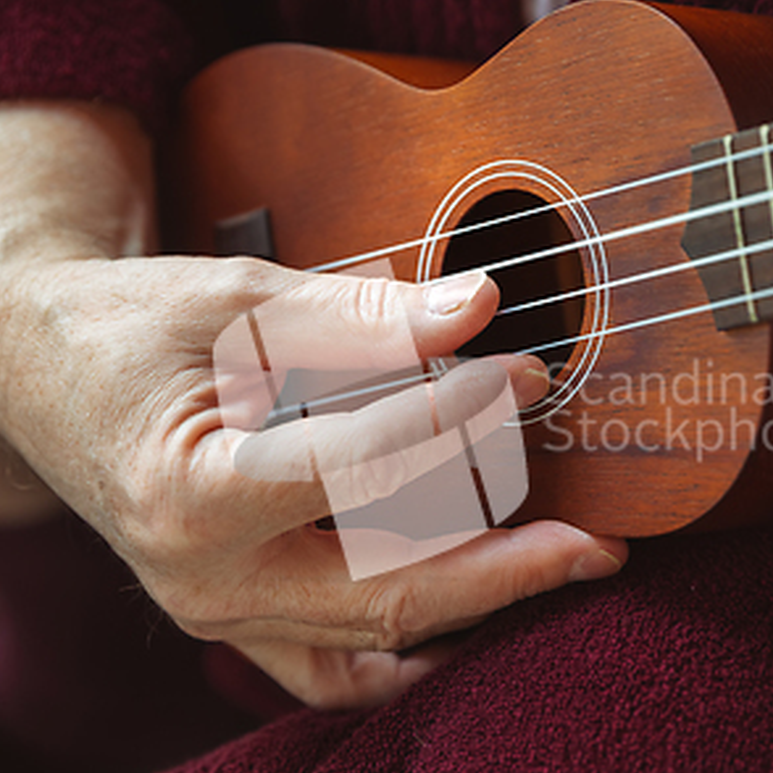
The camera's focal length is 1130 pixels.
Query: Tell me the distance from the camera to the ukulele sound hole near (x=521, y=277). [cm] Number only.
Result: 27.0
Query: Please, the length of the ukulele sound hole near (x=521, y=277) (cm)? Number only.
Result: 4.6
